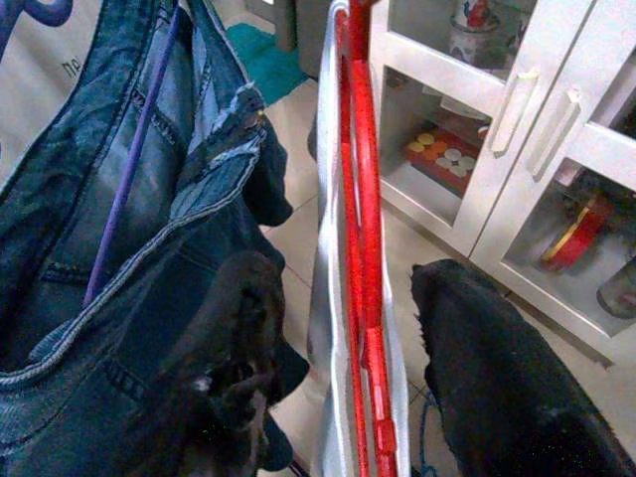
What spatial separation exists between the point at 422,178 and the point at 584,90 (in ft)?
1.61

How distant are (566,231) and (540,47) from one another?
376 millimetres

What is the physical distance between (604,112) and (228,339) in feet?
2.09

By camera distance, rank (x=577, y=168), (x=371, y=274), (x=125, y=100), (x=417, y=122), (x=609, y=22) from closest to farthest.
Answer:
(x=371, y=274) → (x=125, y=100) → (x=609, y=22) → (x=577, y=168) → (x=417, y=122)

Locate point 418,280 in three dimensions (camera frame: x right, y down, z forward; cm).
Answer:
(2.6, 1.1, 10.1)

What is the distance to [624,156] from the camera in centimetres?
52.5

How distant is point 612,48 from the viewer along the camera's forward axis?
0.46 meters

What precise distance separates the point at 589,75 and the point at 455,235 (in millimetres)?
439

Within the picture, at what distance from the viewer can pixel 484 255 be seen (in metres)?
0.86

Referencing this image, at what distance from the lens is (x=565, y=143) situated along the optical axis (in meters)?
0.57

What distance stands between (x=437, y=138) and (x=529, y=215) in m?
0.37

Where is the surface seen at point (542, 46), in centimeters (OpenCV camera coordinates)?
(29.6, -24.7, 51.4)

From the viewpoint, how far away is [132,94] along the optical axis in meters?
0.24

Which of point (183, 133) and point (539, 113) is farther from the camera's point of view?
point (539, 113)

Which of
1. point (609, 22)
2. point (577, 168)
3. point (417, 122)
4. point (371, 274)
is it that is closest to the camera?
point (371, 274)

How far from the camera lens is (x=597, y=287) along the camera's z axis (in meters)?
0.77

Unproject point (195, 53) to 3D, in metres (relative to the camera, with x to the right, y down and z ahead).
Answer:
(-0.077, -0.118, 0.256)

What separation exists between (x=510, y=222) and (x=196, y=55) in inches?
26.34

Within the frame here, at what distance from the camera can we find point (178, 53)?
257mm

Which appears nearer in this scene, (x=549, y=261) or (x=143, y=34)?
(x=143, y=34)

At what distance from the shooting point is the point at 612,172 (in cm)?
54.9

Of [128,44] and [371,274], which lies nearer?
[371,274]

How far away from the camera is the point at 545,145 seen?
0.59 meters
